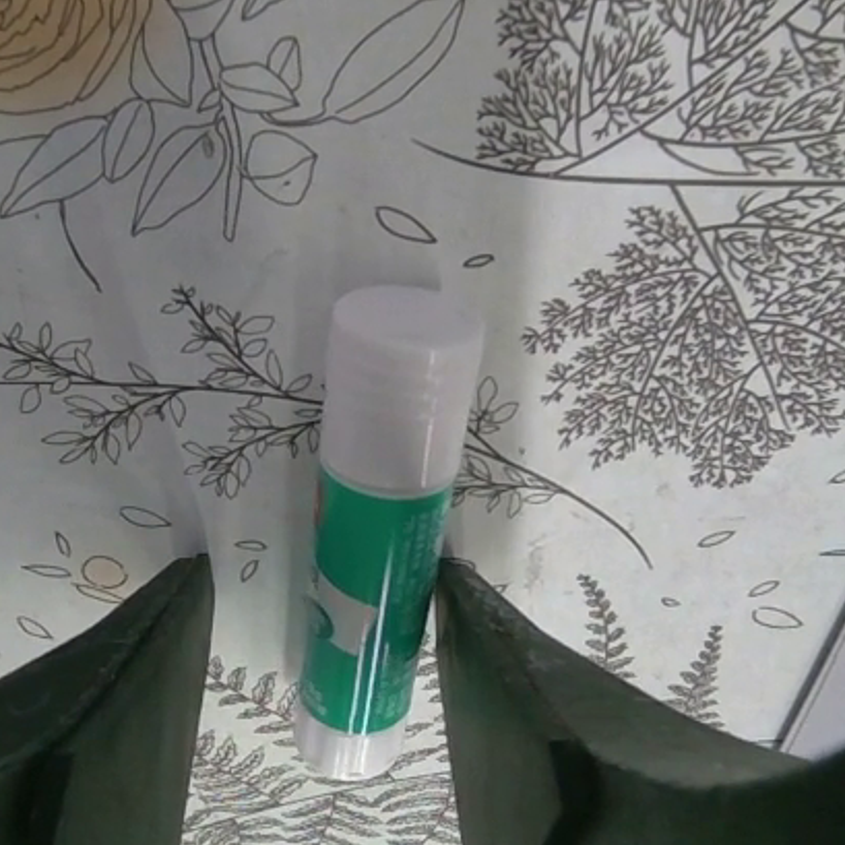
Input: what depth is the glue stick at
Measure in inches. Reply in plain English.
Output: Seen from the camera, the glue stick lies at a depth of 4.6 inches.
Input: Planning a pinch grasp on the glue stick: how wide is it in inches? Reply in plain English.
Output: The width across the glue stick works out to 0.7 inches.
